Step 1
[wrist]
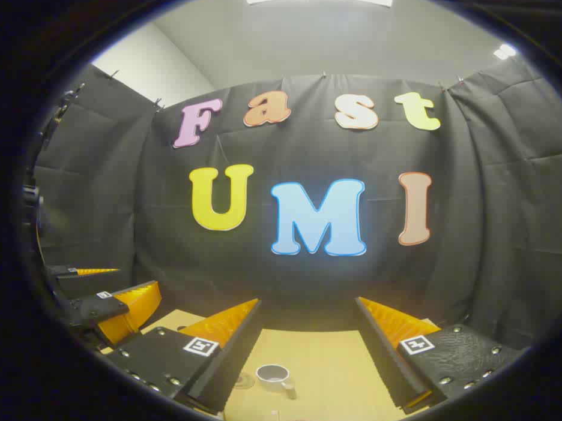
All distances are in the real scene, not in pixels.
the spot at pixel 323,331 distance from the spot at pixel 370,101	1.346 metres
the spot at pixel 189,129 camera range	0.966 metres
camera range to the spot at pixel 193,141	0.933 metres
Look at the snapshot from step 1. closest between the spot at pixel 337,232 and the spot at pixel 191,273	The spot at pixel 337,232
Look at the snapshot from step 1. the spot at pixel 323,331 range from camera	0.646 metres
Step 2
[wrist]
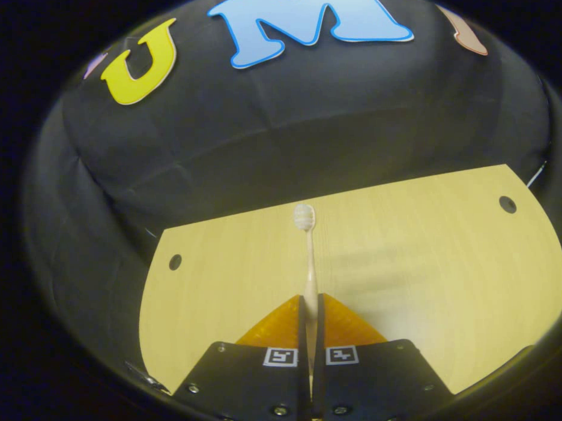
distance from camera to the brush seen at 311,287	0.145 metres
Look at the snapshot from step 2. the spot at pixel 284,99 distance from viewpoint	0.328 metres
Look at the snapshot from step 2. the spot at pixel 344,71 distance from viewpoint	0.253 metres
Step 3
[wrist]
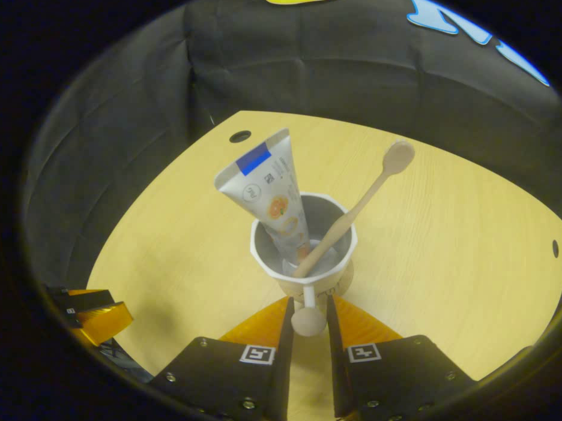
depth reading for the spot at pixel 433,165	0.292 metres
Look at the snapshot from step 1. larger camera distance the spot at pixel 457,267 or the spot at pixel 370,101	The spot at pixel 370,101
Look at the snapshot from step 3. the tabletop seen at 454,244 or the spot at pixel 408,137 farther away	The spot at pixel 408,137
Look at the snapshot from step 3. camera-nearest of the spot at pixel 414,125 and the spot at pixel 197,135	The spot at pixel 414,125
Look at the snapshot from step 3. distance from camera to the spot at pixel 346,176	0.311 metres
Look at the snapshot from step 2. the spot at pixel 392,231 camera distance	0.325 metres
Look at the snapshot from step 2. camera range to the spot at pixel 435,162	0.352 metres
